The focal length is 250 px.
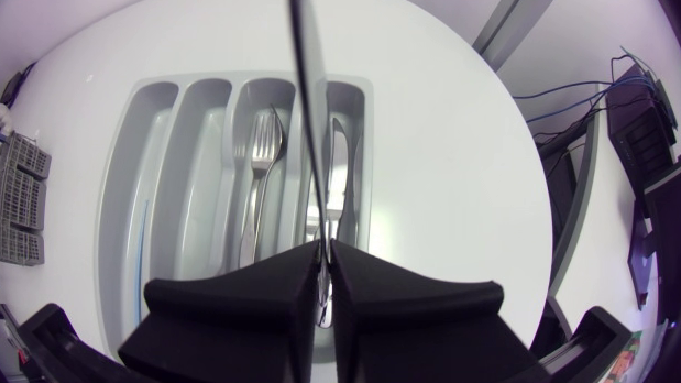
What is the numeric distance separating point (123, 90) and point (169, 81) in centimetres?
18.1

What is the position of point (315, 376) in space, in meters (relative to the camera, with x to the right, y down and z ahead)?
(-0.019, 0.160, 0.171)

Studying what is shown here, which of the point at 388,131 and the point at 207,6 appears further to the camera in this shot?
the point at 207,6

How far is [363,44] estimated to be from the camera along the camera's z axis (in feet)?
1.028

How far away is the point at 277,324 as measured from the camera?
0.037m

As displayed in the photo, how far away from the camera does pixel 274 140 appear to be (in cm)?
25.3

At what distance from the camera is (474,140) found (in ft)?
0.949

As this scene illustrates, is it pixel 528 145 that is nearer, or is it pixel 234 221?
pixel 234 221

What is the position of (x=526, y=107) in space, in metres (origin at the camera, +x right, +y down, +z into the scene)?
(0.700, -0.301, 0.704)

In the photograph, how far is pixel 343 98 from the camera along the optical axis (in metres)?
0.237

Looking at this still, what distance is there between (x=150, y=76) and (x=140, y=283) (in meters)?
0.305

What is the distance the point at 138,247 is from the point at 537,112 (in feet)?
3.873

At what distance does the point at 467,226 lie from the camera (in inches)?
10.24

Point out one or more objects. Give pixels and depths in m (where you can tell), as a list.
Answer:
- knife [306, 116]
- organizer [151, 215]: 0.181 m

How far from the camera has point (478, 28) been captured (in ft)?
1.641

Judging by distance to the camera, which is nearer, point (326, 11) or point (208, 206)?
point (208, 206)

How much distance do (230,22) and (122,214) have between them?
0.332 m

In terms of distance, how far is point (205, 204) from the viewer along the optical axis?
239 mm
